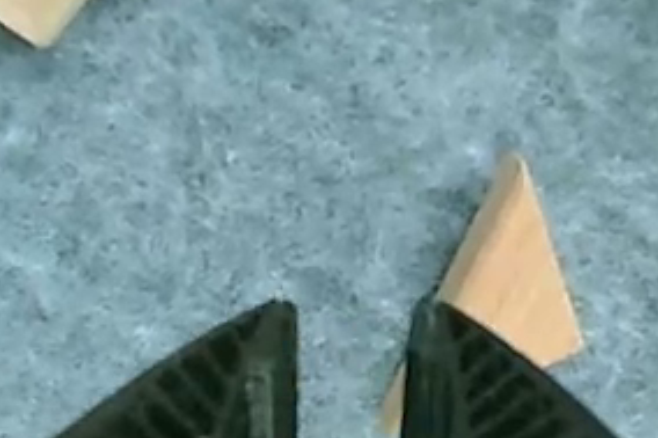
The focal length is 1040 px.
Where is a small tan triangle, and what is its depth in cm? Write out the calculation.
Position in the image: (506, 281)
Endpoints: (441, 288), (551, 252)
Size in pixels = sqrt((551 - 441)^2 + (288 - 252)^2) = 116 px
Actual size ≈ 1.8 cm
Distance from the camera = focal length * actual size / size in pixels = 1040 * 1.8 / 116 = 16.1 cm
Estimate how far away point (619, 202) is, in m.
0.167
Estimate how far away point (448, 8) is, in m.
0.158
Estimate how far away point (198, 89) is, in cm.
16.1
